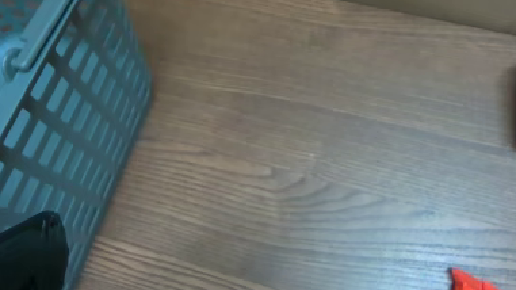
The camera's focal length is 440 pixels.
How much approach distance remains between the fingertips and the basket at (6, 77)? Answer in cm. Number only.
=> 17.1
Test item: indicate whether the basket is located left or right of the gripper.
=> left
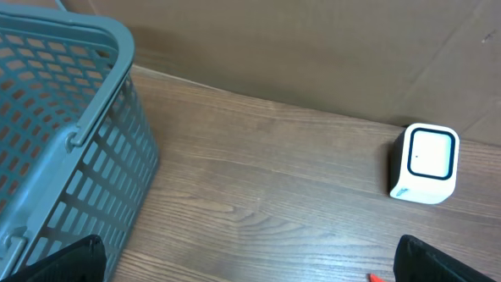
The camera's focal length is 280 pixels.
How much approach distance remains between the fingertips and the teal-grey basket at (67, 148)? Answer in cm. Number only.
=> 17.9
Test item: indicate whether the teal-grey basket is located left or right of the gripper.
=> left
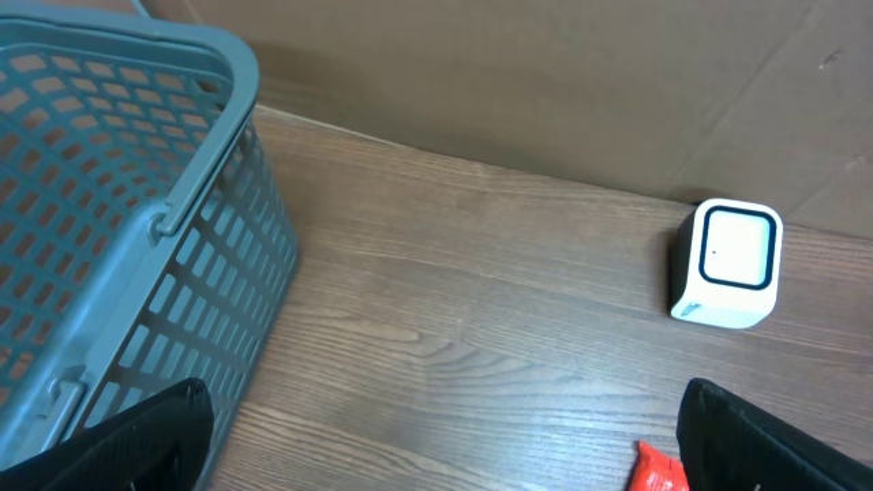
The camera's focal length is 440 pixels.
How much approach distance remains between the fingertips and the teal basket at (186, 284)? Answer in cm. Number only.
=> 20.4
Test item: indicate whether the teal basket is located left or right of the gripper.
=> left
